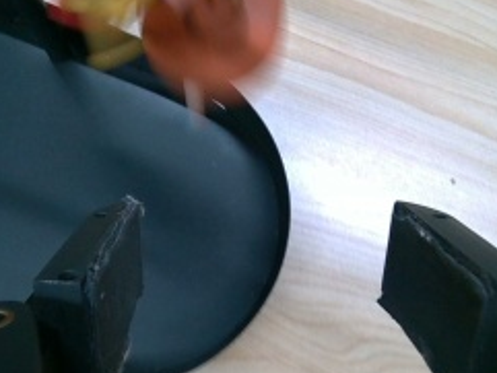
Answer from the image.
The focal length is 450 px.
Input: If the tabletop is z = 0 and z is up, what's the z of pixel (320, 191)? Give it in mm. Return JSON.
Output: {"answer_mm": 0}
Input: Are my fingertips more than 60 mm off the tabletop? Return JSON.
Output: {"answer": true}
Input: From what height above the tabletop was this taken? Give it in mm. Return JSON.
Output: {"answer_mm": 224}
